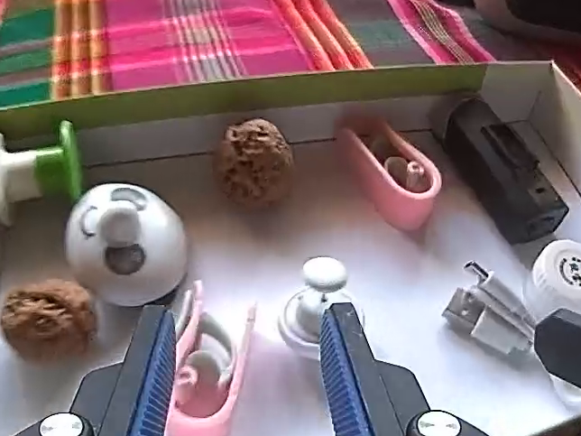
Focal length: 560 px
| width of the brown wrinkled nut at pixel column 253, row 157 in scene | 0.027 m. |
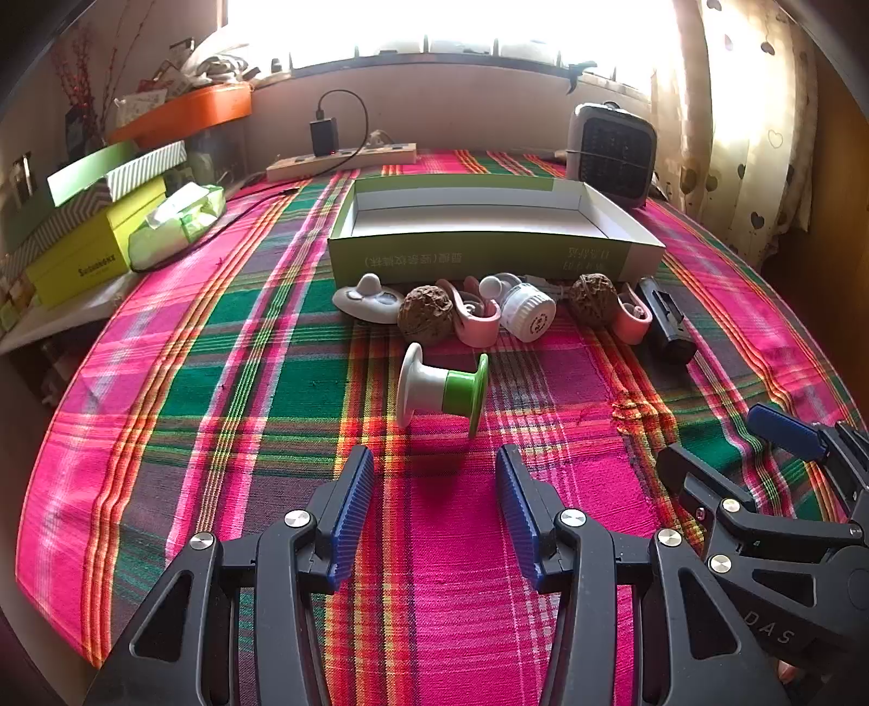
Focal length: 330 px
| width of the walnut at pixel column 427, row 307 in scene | 0.026 m. |
